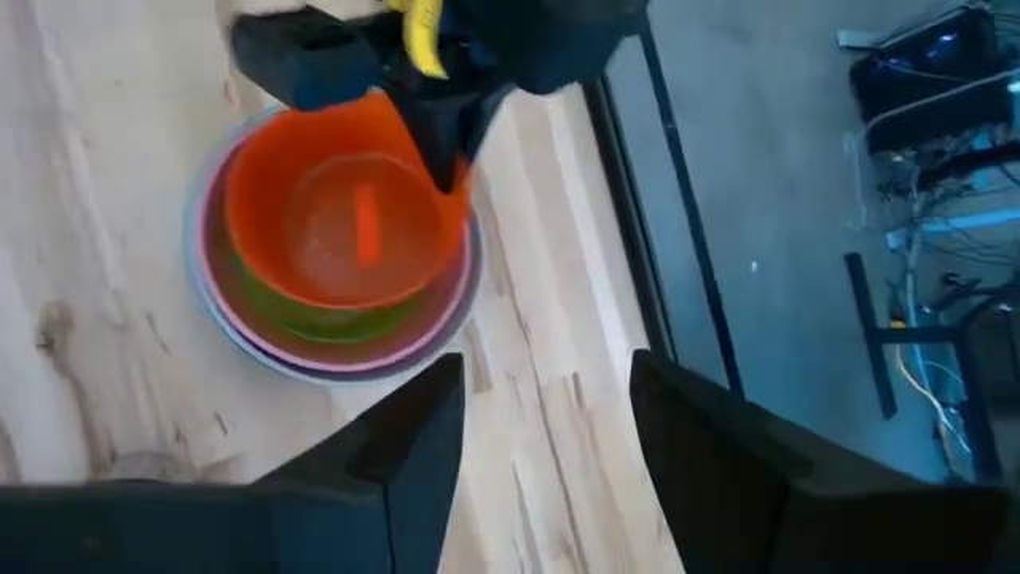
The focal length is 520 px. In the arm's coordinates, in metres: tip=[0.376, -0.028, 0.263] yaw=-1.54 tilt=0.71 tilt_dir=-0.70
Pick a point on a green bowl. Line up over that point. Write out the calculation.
Green bowl: at (343, 321)
Where the gripper would land: (344, 366)
Offset right in the picture ≈ -0.001 m
Offset up in the picture ≈ 0.025 m
Picture right, in the arm's axes = (cos(yaw), sin(yaw)) = (cos(-1.54), sin(-1.54)) = (0.031, -1.000)
Picture up, in the arm's axes = (-sin(yaw), cos(yaw)) = (1.000, 0.031)
Move = offset right × picture right + offset up × picture up = -0.001 × (0.031, -1.000) + 0.025 × (1.000, 0.031) = (0.025, 0.002) m
Target = tip + move = (0.376, -0.028) + (0.025, 0.002) = (0.401, -0.026) m
Length of the move = √(0.025² + 0.002²) = 0.025 m
Lined up before the move (within 0.02 m)? 0.025 ≥ 0.02, so no
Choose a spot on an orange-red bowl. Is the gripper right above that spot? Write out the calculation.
Orange-red bowl: at (338, 224)
Where the gripper would land: (344, 366)
Offset right in the picture ≈ -0.007 m
Offset up in the picture ≈ 0.082 m
Picture right, in the arm's axes = (cos(yaw), sin(yaw)) = (cos(-1.54), sin(-1.54)) = (0.031, -1.000)
Picture up, in the arm's axes = (-sin(yaw), cos(yaw)) = (1.000, 0.031)
Move = offset right × picture right + offset up × picture up = -0.007 × (0.031, -1.000) + 0.082 × (1.000, 0.031) = (0.082, 0.010) m
Target = tip + move = (0.376, -0.028) + (0.082, 0.010) = (0.458, -0.018) m
Length of the move = √(0.082² + 0.010²) = 0.083 m
Lined up (within 0.02 m)? 0.083 ≥ 0.02, so no
